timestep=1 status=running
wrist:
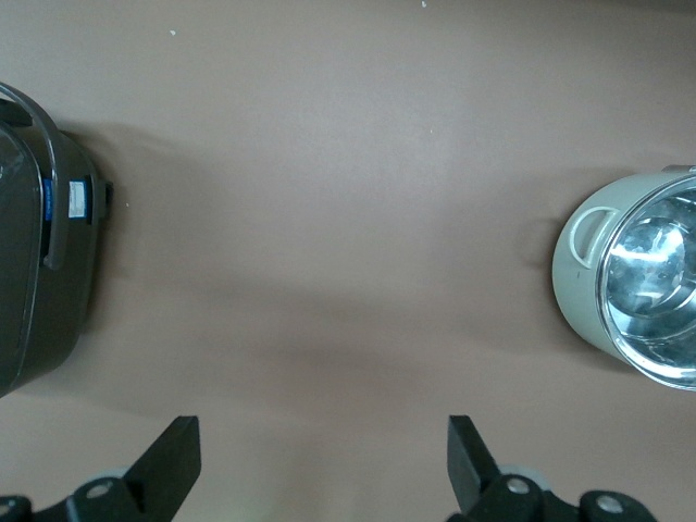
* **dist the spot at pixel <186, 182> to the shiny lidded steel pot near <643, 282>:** 647 millimeters
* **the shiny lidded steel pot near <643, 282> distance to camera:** 570 millimeters
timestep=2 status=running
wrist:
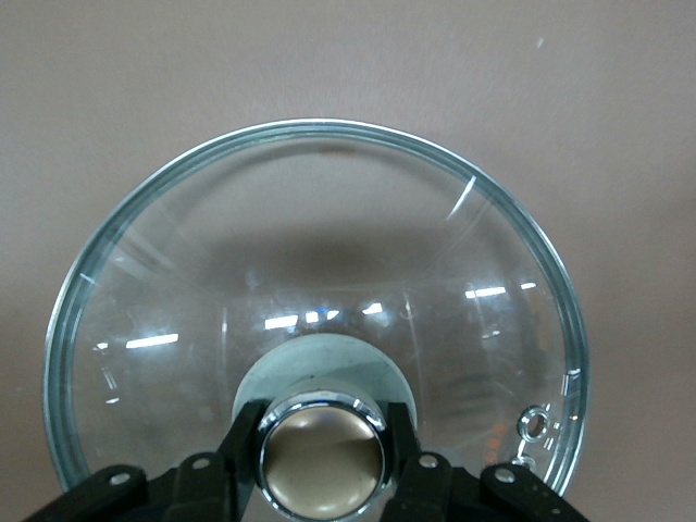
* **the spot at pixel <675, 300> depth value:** 234 millimeters
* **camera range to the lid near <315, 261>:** 225 millimeters
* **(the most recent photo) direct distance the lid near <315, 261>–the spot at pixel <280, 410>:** 102 millimeters
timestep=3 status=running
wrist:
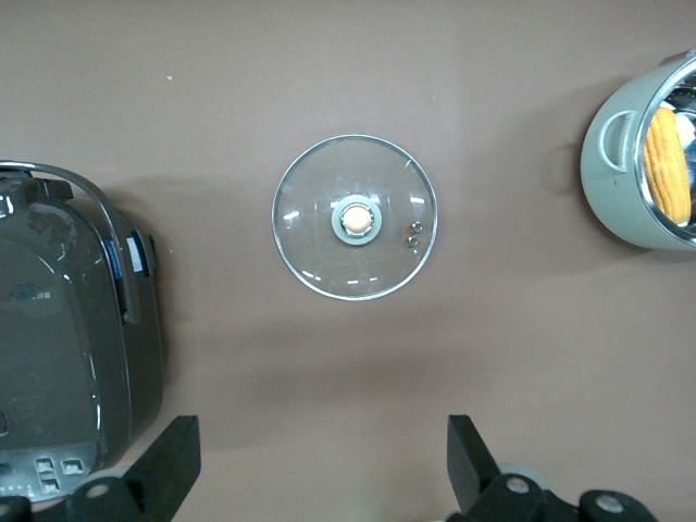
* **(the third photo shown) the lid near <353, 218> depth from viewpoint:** 571 millimeters
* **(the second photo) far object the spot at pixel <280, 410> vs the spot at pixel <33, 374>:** the spot at pixel <33, 374>
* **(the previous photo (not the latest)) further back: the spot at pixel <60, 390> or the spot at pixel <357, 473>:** the spot at pixel <60, 390>
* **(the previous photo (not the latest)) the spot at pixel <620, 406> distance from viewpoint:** 244 millimeters
